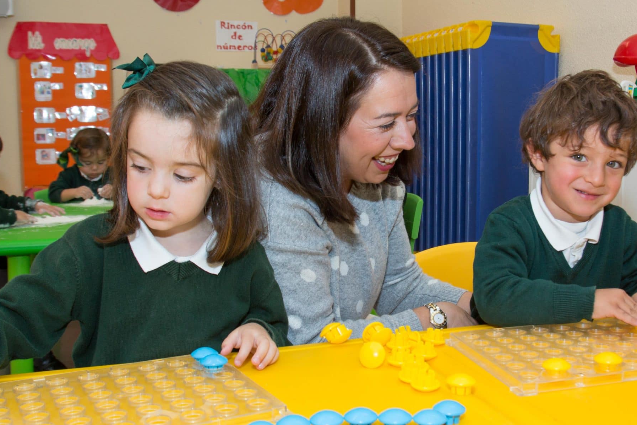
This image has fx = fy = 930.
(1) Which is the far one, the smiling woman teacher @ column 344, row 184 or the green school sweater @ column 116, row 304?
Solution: The smiling woman teacher is the farther one.
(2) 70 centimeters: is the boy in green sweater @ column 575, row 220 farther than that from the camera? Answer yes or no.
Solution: yes
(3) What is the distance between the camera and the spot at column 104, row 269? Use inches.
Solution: Somewhere near 43.8 inches.
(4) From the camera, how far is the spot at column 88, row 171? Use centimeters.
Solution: That's 308.2 centimeters.
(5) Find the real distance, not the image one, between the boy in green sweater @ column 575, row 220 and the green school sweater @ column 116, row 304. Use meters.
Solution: Just about 0.609 meters.
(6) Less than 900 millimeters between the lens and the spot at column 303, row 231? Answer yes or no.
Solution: no
